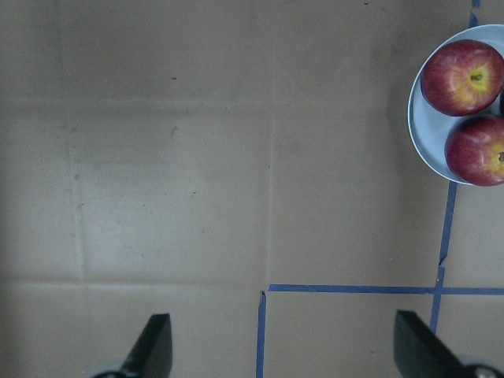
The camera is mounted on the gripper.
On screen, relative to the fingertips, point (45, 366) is lower.
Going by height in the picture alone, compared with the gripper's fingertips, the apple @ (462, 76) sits higher.
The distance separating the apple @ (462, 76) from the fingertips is 33.4 centimeters.
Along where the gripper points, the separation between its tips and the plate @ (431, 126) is 28.8 centimeters.
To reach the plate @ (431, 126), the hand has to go right.
